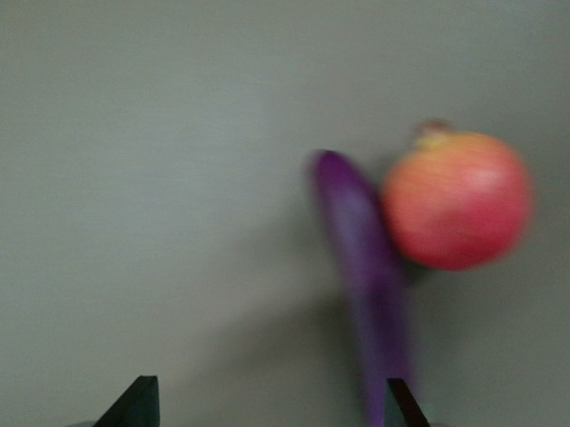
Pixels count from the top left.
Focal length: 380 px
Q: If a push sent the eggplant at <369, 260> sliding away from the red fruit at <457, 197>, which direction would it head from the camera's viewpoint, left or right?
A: left
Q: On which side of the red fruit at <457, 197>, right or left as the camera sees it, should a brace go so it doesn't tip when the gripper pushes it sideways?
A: right
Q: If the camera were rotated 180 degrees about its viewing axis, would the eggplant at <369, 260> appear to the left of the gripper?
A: yes
